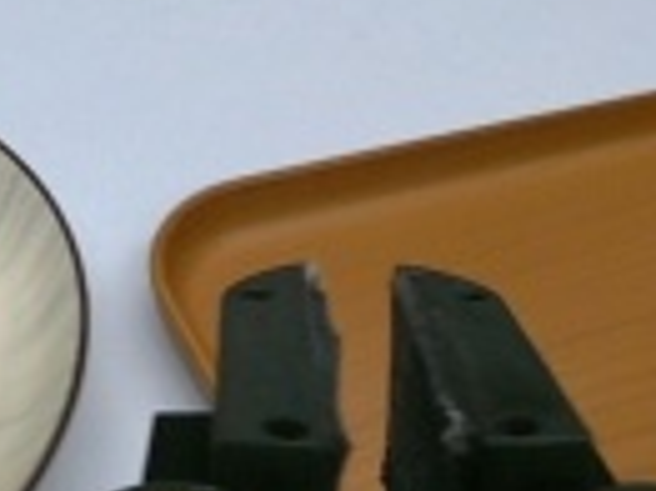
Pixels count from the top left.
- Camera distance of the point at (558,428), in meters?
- 0.082 m
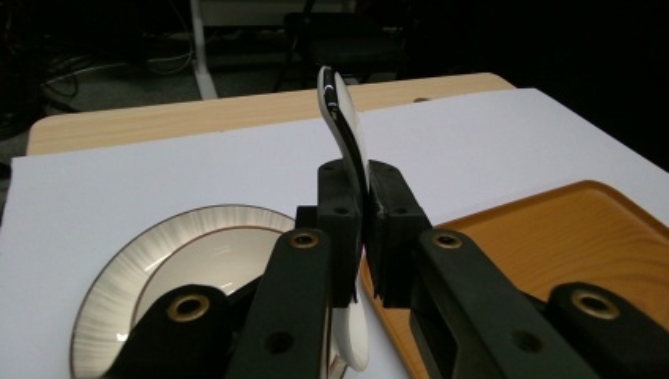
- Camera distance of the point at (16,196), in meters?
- 0.295 m
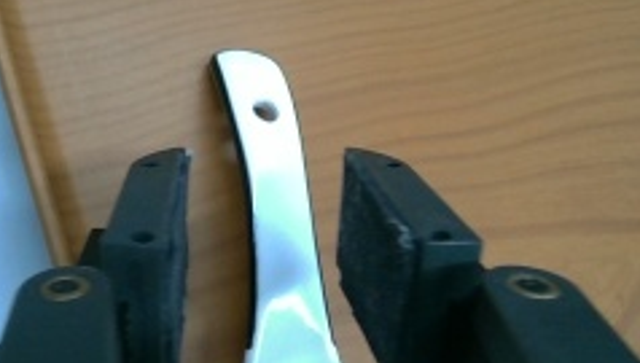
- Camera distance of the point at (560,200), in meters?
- 0.184 m
